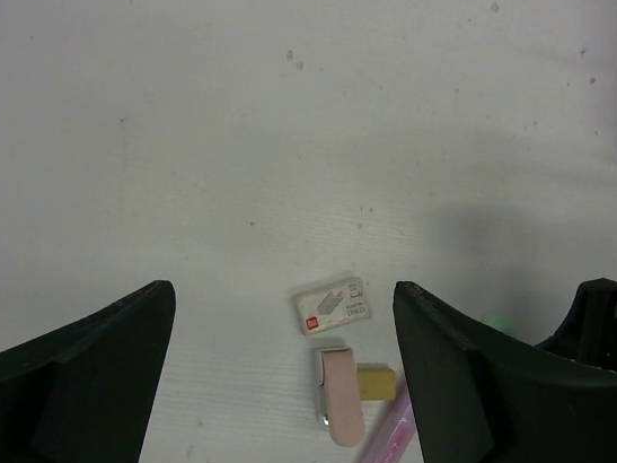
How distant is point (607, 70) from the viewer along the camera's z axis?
39.5cm

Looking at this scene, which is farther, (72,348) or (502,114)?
(502,114)

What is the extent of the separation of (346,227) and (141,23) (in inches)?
8.77

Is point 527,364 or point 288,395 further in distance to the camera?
point 288,395

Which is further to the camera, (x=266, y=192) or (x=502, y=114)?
(x=502, y=114)

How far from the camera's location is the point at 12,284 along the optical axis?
0.308 metres

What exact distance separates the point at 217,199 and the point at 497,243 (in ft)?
0.758

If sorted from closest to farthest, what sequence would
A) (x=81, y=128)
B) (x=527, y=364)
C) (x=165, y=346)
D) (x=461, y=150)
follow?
(x=527, y=364), (x=165, y=346), (x=81, y=128), (x=461, y=150)

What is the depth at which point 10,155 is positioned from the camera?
314 mm

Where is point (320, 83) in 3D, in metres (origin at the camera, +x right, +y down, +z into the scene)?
(0.010, -0.118, 0.354)

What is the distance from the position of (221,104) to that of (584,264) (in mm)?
331

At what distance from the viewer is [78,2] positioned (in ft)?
1.081

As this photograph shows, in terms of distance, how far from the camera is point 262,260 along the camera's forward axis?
1.102ft

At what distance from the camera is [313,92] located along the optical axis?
35.2 cm

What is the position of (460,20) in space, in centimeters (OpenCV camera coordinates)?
(12.9, -17.8, 37.7)

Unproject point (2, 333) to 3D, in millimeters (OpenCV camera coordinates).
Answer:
(-218, 73, 305)

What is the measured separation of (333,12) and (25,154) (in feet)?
0.855

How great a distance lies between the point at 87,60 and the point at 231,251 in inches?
7.07

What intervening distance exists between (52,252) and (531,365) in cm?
32.7

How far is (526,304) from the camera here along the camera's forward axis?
1.202 ft

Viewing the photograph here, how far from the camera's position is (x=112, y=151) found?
0.325 metres

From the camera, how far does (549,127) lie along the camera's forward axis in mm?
382

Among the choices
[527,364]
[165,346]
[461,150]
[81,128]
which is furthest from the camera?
[461,150]
